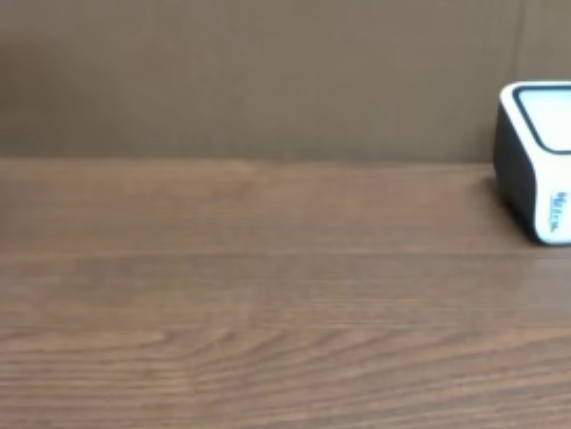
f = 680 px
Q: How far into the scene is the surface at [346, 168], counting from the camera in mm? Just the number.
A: 610
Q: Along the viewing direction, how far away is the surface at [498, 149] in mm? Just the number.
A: 539
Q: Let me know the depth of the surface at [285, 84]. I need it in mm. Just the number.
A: 605
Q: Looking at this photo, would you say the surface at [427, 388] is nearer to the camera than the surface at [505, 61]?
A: yes
